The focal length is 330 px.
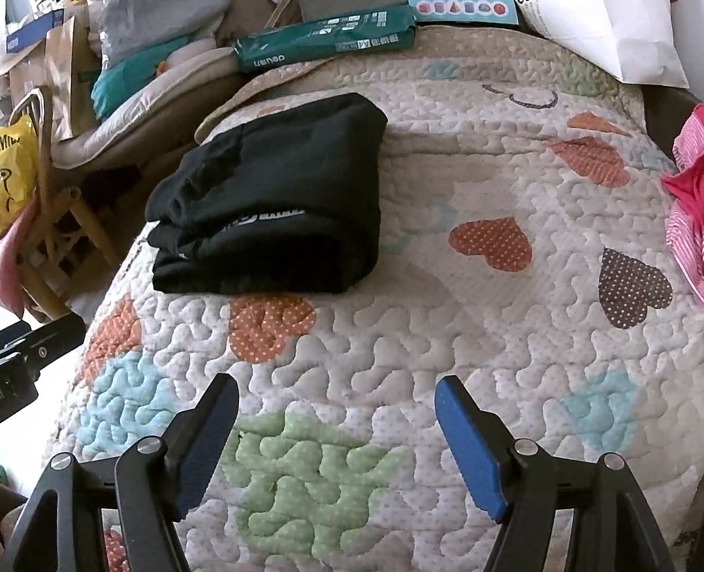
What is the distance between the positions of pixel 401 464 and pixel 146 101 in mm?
661

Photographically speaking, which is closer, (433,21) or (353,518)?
(353,518)

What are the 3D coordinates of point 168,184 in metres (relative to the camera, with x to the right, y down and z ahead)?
(-0.157, -0.088, 0.245)

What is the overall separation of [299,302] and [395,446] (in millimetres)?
111

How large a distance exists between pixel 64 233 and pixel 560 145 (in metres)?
1.110

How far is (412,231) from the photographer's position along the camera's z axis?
248 mm

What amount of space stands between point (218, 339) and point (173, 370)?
1.49 inches

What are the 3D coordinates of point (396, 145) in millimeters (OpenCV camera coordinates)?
(46, -141, 312)

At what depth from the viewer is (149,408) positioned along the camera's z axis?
0.570ft

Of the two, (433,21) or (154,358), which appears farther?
(433,21)

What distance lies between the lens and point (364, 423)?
16.0 cm

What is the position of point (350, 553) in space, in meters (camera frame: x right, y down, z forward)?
(0.001, 0.122, 0.115)

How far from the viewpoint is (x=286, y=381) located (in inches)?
7.15

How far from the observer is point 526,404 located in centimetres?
15.4

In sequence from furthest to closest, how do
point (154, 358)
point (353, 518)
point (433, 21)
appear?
point (433, 21)
point (154, 358)
point (353, 518)

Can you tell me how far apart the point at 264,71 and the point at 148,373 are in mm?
542

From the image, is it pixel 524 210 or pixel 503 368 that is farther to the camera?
pixel 524 210

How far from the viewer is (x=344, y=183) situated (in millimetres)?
192

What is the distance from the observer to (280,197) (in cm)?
18.8

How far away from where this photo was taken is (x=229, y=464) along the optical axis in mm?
150

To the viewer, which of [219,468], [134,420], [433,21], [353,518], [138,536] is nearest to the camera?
[138,536]

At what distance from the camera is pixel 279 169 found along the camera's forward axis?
0.750 ft

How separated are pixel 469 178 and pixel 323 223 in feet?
0.556
